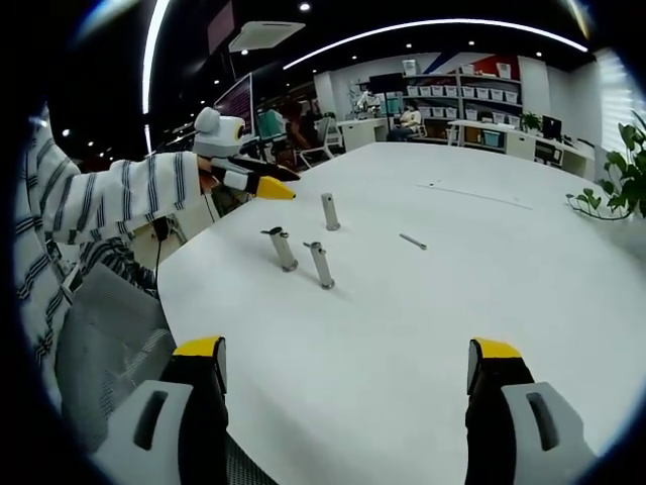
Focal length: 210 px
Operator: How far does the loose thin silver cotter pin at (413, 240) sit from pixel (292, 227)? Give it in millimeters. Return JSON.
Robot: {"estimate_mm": 234}
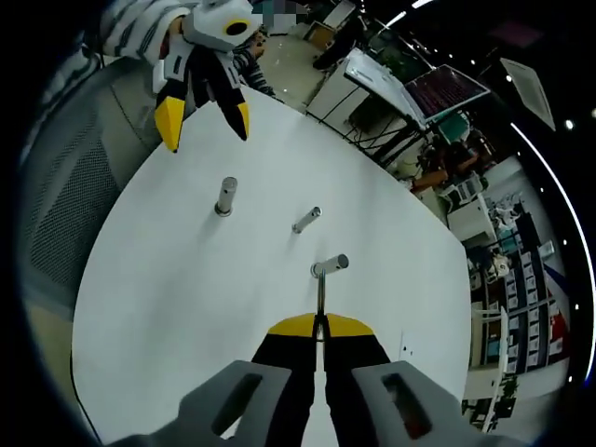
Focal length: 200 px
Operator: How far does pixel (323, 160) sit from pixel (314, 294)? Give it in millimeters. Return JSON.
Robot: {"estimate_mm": 283}
